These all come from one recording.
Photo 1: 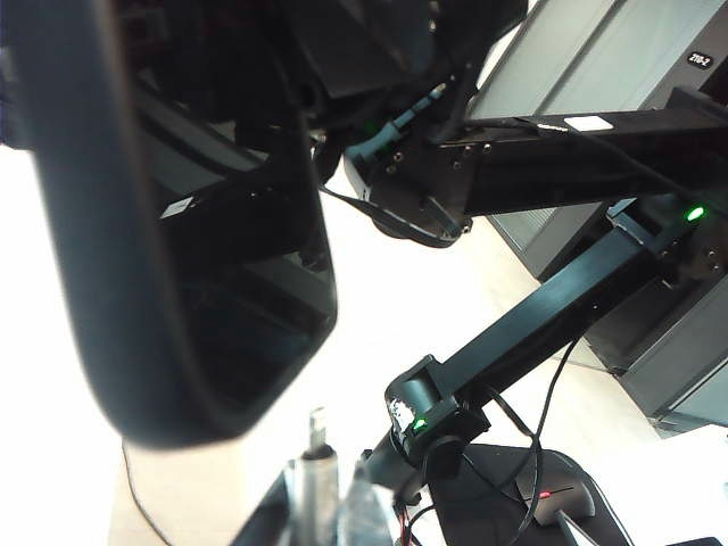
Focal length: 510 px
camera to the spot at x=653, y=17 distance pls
roughly 3.22 m
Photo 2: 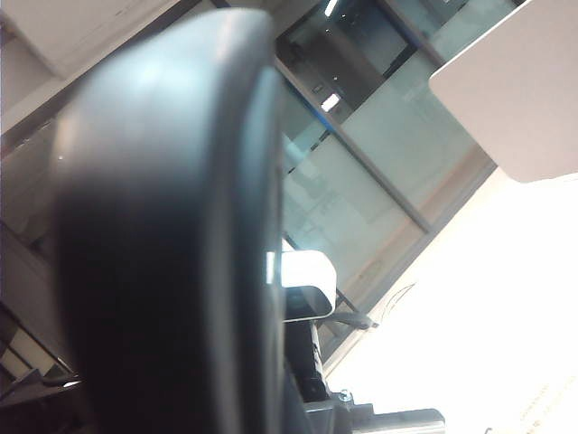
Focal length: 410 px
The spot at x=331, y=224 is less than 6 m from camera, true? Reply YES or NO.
YES
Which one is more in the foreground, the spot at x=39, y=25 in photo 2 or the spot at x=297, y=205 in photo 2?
the spot at x=39, y=25 in photo 2
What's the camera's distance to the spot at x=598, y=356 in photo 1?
roughly 3.90 m
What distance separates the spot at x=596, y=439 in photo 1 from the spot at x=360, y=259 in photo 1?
roughly 1.57 m
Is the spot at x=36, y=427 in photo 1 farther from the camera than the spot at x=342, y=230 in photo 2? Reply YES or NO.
NO
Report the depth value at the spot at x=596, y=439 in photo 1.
roughly 2.72 m
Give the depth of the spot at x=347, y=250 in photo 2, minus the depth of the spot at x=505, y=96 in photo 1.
-1.01 m
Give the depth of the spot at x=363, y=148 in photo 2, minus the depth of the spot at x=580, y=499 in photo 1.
2.24 m
